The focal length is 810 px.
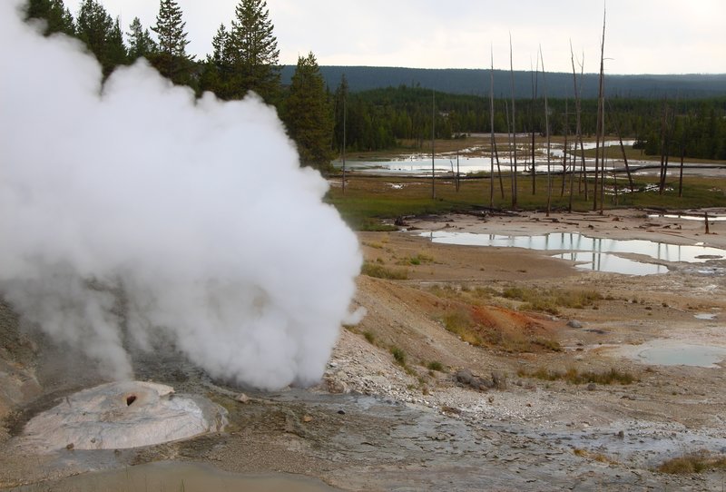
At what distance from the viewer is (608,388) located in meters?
15.5

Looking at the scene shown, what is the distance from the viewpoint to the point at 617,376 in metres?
16.5

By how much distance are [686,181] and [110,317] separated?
68672 mm

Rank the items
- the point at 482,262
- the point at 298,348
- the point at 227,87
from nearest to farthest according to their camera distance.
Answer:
the point at 298,348 → the point at 482,262 → the point at 227,87

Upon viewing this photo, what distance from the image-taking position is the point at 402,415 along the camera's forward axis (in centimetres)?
1210

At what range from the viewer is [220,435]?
35.4 feet

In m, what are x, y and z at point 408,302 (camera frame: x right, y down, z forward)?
(1.20, 1.48, 21.19)

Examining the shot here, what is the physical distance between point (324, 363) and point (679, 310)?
1621cm

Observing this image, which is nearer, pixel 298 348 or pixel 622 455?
pixel 622 455

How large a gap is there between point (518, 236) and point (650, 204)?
59.9 feet

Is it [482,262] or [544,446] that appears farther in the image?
[482,262]

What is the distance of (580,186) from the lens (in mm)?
66062

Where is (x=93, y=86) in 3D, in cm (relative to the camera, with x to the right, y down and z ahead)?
(-446, -263, 1339)

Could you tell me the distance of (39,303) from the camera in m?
13.2

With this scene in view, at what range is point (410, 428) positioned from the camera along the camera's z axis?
1150 cm

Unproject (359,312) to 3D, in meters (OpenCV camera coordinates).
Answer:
(-0.07, 1.42, 17.23)

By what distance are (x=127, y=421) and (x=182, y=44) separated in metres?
47.8

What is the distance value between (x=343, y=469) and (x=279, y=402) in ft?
8.13

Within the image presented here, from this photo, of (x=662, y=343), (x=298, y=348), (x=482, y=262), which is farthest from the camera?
(x=482, y=262)

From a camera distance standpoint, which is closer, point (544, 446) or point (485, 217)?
point (544, 446)

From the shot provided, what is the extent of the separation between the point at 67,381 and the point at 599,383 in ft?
32.7

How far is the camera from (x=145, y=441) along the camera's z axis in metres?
10.4

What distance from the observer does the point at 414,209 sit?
5669 cm
